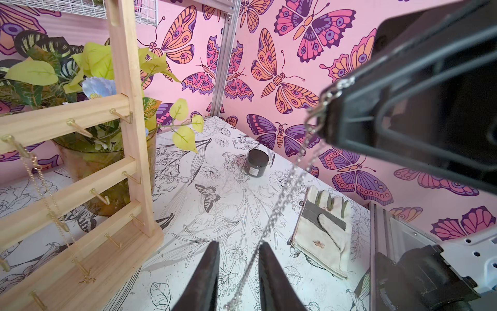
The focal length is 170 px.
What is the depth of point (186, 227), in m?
0.39
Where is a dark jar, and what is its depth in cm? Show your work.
Pixel: (257, 159)
Edge pixels: (251, 175), (260, 150)
Span in pixels = √((260 − 251)² + (175 − 150)²) = 27 px
Real span ≈ 8.5 cm
Depth = focal length × real span ÷ span in pixels = 170 × 8.5 ÷ 27 = 53.5 cm
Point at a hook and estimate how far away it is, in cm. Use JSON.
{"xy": [71, 122], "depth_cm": 16.4}
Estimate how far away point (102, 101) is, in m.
0.19
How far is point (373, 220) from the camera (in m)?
0.56
